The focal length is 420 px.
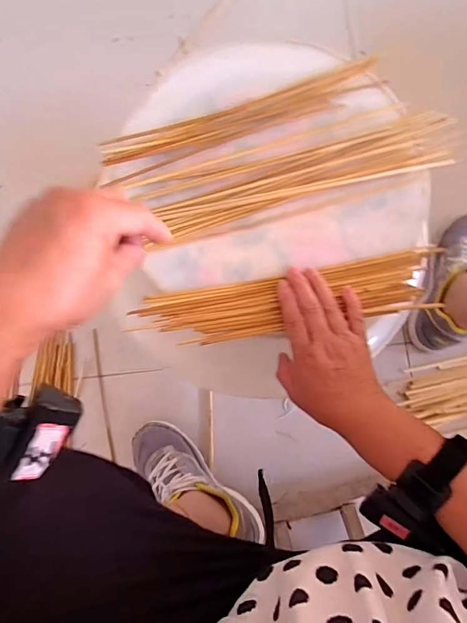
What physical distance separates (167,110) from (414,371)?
0.575m

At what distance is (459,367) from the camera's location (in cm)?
71.7

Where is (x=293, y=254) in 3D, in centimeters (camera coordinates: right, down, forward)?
(6.3, -6.0, 44.3)

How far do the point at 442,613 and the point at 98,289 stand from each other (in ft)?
0.918

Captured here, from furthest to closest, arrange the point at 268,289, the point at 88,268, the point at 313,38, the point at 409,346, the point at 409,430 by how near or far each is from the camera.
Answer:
the point at 313,38
the point at 409,346
the point at 268,289
the point at 409,430
the point at 88,268

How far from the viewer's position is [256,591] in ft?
1.108

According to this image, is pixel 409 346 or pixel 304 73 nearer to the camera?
pixel 304 73

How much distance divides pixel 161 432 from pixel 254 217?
0.409 metres

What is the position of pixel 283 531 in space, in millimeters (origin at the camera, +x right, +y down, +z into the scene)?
(78, 345, 660)

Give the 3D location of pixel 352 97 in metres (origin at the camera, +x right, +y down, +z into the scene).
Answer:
(0.132, -0.239, 0.469)

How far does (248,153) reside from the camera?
0.455m

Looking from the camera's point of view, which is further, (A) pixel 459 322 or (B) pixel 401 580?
(A) pixel 459 322

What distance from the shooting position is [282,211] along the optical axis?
447 millimetres

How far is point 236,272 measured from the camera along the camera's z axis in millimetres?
438

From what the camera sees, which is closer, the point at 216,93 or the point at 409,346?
the point at 216,93

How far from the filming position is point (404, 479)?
1.174ft

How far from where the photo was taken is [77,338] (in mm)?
739

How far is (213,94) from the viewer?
0.463 metres

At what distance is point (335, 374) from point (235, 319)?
0.366 ft

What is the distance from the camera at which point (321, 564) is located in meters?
0.319

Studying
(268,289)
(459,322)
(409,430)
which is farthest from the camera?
(459,322)

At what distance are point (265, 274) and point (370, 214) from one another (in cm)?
13.9

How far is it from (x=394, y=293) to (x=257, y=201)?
173mm
